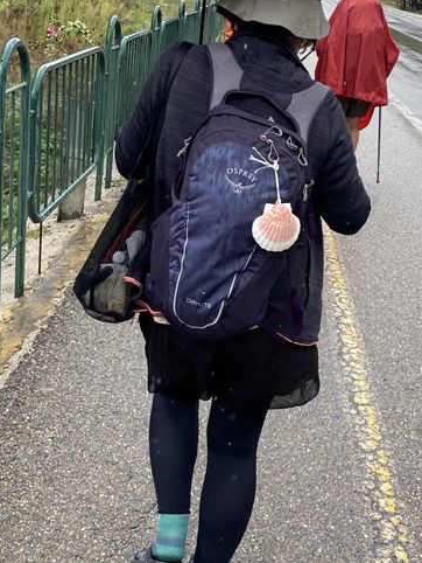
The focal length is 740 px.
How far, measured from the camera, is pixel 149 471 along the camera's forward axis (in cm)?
295

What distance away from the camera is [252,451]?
215cm

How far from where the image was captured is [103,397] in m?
3.45

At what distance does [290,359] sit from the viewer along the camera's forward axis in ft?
6.53

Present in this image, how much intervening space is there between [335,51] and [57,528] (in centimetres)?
458

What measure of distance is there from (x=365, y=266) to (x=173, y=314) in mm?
3682

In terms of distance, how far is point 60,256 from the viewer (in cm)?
491

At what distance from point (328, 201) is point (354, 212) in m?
0.09

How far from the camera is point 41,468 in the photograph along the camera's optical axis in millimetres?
2920

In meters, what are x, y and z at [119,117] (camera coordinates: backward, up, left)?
(-6.02, 1.35, 0.75)

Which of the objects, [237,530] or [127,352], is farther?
[127,352]

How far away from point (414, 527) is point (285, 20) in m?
1.91

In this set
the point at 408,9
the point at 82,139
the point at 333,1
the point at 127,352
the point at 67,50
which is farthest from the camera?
the point at 408,9

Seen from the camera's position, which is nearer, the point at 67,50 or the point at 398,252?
the point at 398,252

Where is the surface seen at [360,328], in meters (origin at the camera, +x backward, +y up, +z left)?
(-4.34, -0.27, -0.88)

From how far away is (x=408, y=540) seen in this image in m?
2.72

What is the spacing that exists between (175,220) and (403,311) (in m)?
3.09

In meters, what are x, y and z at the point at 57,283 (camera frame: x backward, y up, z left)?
(-4.51, -0.01, 0.93)

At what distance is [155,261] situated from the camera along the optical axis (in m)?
1.88

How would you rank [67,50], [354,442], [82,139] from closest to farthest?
1. [354,442]
2. [82,139]
3. [67,50]

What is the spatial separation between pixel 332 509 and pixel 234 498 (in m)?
0.84

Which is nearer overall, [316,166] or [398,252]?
[316,166]

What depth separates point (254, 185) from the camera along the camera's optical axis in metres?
1.71
